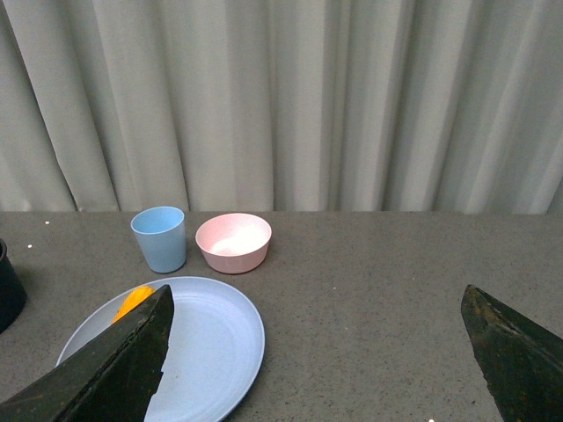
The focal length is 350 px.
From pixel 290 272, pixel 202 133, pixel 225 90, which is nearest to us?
pixel 290 272

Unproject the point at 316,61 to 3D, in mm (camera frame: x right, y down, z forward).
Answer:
(56, -251, 571)

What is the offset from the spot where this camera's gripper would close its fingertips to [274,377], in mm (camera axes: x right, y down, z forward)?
(-17, 158, 287)

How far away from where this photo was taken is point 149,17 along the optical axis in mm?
534

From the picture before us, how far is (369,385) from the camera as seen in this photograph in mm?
377

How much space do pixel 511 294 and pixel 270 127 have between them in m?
0.467

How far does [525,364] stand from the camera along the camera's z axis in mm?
77

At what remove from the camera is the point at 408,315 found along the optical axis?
1.520 feet

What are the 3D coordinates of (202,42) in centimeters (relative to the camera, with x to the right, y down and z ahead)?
(-12.5, -27.2, 54.8)

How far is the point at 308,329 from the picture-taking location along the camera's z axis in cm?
44.5

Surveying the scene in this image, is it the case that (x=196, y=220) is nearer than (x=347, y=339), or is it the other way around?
(x=347, y=339)

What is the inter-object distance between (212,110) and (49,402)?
0.590 meters

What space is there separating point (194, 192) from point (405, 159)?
422 mm

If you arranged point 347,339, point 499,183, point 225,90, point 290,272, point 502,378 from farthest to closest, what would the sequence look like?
point 499,183 > point 225,90 > point 290,272 > point 347,339 > point 502,378

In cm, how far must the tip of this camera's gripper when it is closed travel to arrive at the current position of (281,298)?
40.6

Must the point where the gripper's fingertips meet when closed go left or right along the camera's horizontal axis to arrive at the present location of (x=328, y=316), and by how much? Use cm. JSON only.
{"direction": "right", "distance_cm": 5.4}

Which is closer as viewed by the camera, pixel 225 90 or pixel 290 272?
pixel 290 272

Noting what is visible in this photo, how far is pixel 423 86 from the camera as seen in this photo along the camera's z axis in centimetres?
60.6

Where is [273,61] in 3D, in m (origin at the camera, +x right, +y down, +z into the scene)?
(-0.015, -0.263, 0.595)

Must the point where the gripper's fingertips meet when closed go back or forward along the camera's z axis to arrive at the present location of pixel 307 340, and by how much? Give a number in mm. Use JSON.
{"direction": "forward", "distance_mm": 329}

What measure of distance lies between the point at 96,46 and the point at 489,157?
0.712 m

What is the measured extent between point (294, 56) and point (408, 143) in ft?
0.884

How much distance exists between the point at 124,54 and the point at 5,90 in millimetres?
223

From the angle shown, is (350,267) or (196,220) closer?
(350,267)

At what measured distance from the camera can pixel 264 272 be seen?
1.791ft

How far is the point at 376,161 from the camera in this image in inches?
26.18

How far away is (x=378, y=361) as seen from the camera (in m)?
0.401
